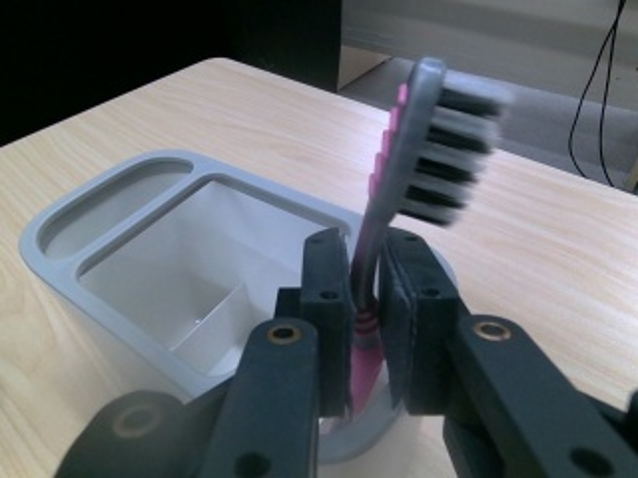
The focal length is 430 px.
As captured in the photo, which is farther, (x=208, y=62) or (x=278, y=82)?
(x=208, y=62)

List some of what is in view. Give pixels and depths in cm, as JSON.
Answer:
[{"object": "grey holder", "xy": [98, 243], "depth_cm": 15.2}]

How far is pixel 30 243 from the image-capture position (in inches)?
6.09

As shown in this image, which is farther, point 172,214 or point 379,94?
point 379,94

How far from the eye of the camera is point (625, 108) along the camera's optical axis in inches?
47.66

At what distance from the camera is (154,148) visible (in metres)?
0.417

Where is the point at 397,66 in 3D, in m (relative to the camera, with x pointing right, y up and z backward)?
(0.388, 0.850, -2.125)

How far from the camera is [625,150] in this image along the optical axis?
1.359m

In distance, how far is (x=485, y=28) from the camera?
1.316 m

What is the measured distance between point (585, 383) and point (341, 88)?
1.946 meters

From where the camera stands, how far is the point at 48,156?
1.380ft

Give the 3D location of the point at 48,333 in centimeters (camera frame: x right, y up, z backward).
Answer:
(-16.6, -5.8, -26.6)

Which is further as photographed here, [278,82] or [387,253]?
[278,82]

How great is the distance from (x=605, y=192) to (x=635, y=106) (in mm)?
1147

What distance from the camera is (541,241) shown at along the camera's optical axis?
29.2 centimetres

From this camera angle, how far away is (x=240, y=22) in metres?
1.173

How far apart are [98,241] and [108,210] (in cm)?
3.7

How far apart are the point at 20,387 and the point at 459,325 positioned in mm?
263
